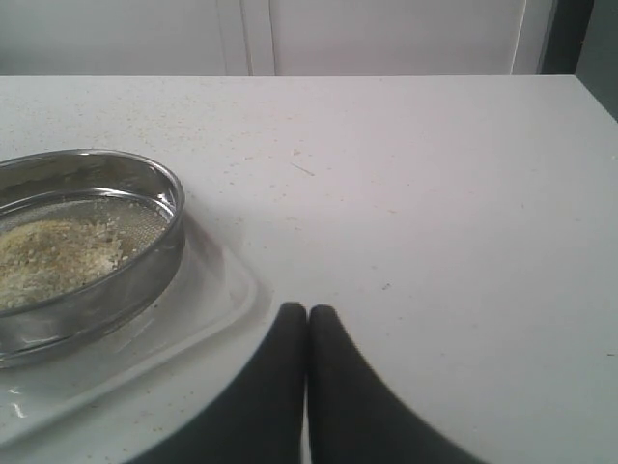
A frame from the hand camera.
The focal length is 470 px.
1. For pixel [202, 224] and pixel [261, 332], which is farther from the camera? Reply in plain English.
Between pixel [202, 224] and pixel [261, 332], the greater distance from the camera belongs to pixel [202, 224].
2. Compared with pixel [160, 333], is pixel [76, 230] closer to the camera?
No.
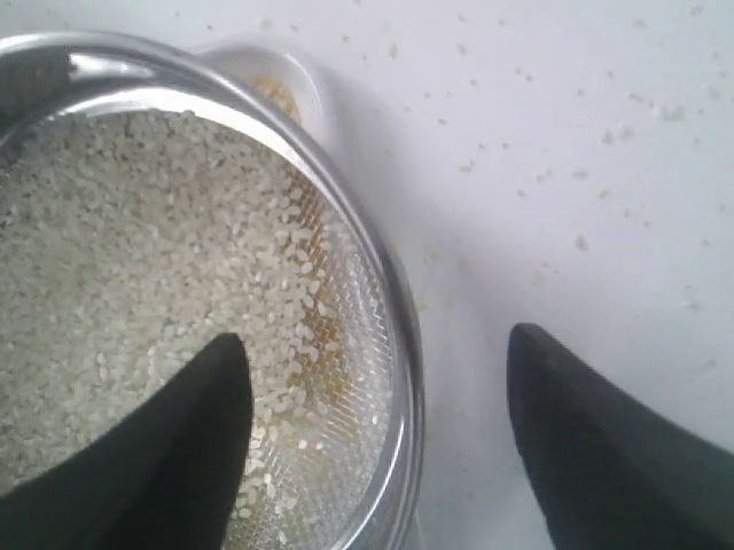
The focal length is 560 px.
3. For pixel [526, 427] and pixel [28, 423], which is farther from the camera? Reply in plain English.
Between pixel [526, 427] and pixel [28, 423], the greater distance from the camera belongs to pixel [28, 423].
